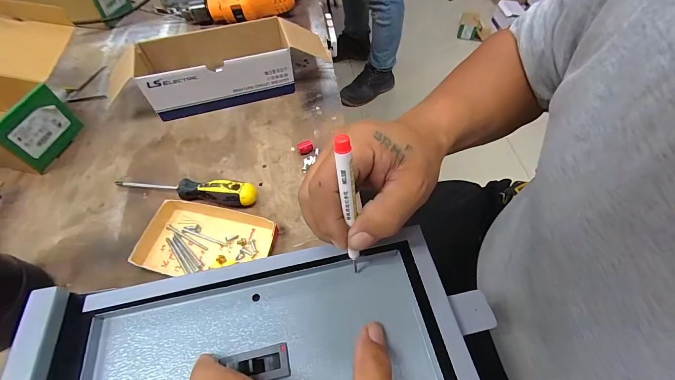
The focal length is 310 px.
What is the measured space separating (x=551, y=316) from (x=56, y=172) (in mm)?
616

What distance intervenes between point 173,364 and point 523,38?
1.422 ft

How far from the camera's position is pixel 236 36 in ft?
1.66

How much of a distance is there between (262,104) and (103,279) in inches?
12.66

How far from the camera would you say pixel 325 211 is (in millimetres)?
203

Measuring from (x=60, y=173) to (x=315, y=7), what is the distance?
0.57 metres

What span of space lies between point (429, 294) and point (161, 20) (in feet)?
2.51

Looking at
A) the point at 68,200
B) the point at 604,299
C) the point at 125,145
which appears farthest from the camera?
the point at 125,145

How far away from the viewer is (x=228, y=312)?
25.0 centimetres

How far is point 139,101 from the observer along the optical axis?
501 mm

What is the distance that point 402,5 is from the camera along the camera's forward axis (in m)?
1.17

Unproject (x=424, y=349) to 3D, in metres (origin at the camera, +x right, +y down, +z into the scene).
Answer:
(0.064, 0.118, 0.229)

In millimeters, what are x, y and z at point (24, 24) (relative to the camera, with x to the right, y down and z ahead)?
(-460, -243, 455)

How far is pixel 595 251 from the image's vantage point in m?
0.21

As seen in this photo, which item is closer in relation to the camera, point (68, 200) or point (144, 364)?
point (144, 364)

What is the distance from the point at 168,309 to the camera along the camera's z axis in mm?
253

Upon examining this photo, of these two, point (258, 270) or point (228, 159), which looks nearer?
point (258, 270)

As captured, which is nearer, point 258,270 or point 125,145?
point 258,270

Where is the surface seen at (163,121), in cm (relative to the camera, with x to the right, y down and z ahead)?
(-27.6, -10.8, 48.9)

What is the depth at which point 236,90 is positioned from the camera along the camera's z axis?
48.5 cm

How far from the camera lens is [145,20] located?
0.68 meters

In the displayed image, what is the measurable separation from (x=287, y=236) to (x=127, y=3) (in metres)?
0.70

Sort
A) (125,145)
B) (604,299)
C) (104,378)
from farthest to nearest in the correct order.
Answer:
(125,145), (104,378), (604,299)
